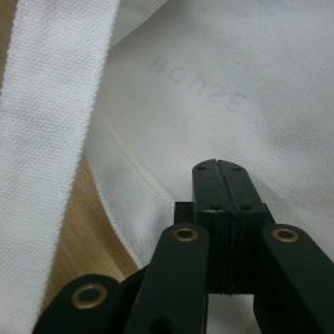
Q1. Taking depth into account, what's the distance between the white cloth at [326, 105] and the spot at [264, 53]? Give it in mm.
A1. 32

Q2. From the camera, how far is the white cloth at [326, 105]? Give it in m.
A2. 0.111

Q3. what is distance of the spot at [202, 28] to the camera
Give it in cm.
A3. 13.3

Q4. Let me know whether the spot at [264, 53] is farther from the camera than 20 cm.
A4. No.

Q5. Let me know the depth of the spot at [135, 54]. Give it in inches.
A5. 5.6

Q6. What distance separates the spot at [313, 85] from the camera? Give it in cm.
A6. 11.3

